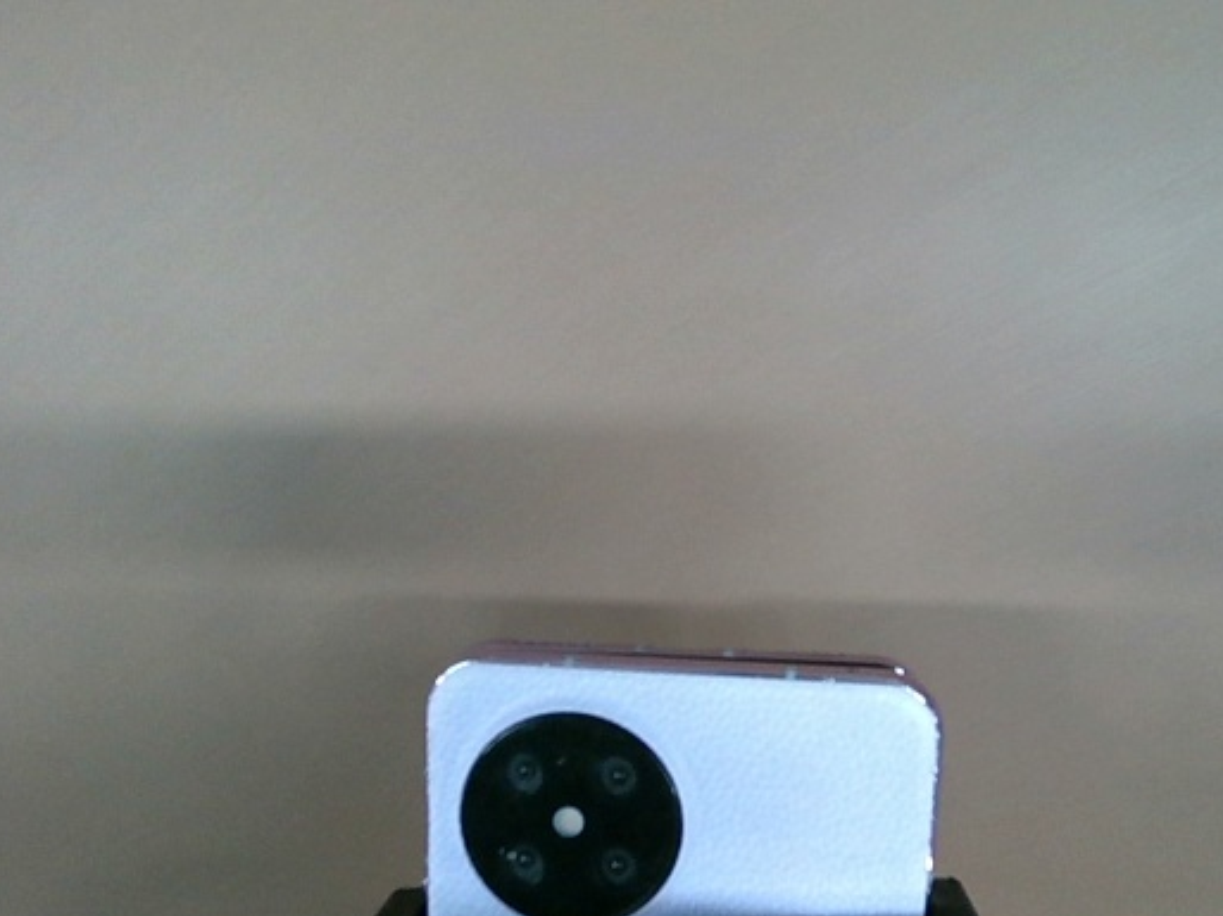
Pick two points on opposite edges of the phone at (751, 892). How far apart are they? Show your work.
Physical span: about 6.9 cm
Opposite edges: (429, 892), (926, 892)
Span in the image = 926 - 429 = 497 px
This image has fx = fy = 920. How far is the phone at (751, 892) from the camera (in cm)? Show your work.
Depth = focal length * physical span / span in the image = 920 * 6.9 / 497 = 12.8 cm
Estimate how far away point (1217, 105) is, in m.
0.178
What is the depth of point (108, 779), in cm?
21.4
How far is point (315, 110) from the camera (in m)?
0.183
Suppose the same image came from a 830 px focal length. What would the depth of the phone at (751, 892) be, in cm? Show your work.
Depth = focal length * physical span / span in the image = 830 * 6.9 / 497 = 11.5 cm
